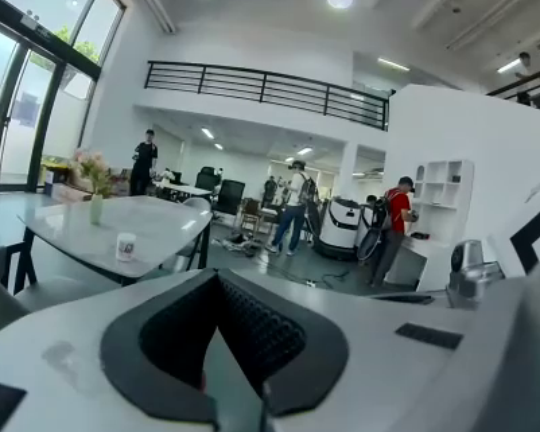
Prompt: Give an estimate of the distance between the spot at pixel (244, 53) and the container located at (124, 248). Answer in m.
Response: 5.17

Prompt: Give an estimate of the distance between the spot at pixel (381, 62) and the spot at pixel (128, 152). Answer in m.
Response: 7.01

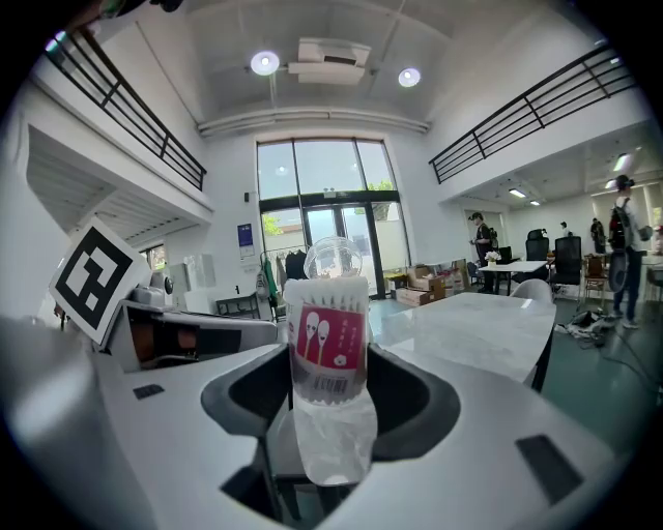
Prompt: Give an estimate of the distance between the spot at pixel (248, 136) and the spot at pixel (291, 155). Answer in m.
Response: 1.20

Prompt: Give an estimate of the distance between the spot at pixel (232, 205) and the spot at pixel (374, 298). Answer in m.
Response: 3.77

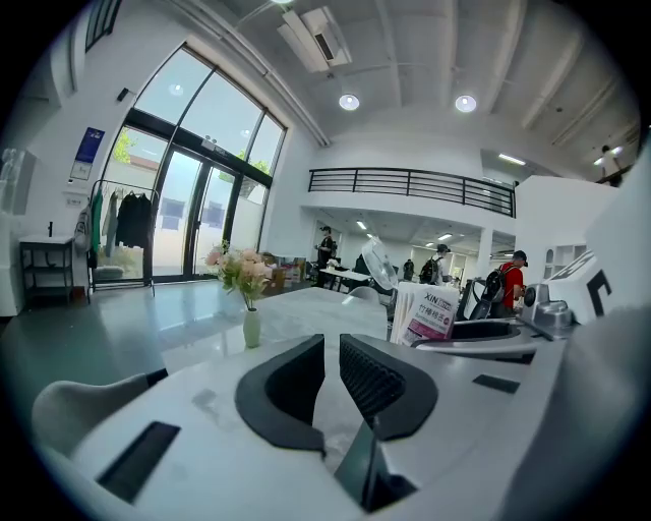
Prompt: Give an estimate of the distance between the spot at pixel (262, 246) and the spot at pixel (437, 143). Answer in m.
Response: 5.59

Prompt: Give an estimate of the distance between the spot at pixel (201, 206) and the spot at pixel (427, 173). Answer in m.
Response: 5.22

